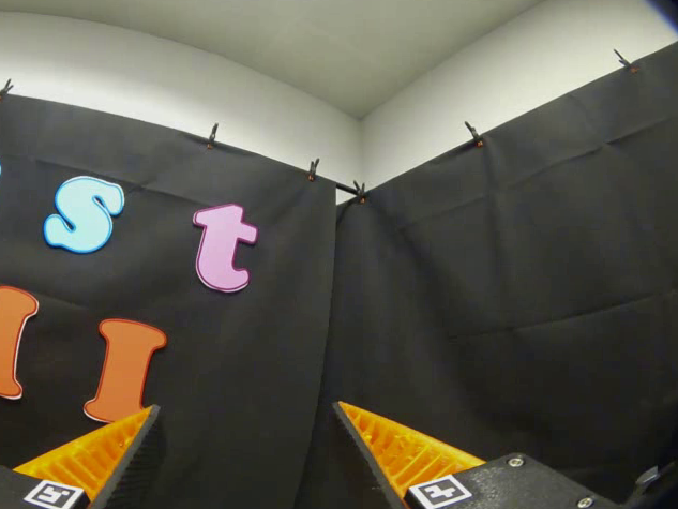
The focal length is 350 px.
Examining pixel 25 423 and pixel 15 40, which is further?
pixel 15 40

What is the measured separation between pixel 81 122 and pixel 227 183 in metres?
0.538

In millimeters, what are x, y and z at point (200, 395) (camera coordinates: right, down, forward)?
(-347, 435, 785)

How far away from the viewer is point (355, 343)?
3.307 feet

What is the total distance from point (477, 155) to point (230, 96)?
149.7 centimetres

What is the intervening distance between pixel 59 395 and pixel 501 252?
111.1 centimetres

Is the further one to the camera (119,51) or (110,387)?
(119,51)

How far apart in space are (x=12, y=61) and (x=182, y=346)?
1830 millimetres

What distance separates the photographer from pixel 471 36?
55.91 inches

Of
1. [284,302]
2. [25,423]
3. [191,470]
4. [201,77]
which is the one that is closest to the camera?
[25,423]

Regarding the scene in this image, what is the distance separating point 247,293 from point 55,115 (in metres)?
0.908

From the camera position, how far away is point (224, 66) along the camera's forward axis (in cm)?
171.3

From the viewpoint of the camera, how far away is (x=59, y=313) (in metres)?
0.602

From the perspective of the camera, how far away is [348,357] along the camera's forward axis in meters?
1.000

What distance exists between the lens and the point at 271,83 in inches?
76.35

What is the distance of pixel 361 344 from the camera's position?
38.94 inches

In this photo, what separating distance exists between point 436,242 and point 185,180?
0.759 metres

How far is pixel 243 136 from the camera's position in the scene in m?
1.731

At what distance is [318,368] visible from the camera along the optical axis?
3.211 feet

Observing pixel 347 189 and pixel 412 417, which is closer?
pixel 412 417

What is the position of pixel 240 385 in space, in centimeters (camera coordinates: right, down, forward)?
(-25.3, 41.2, 85.0)

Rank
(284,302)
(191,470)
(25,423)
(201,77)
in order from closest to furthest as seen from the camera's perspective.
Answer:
1. (25,423)
2. (191,470)
3. (284,302)
4. (201,77)

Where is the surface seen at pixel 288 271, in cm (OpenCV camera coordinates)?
(-15.7, 6.2, 106.6)
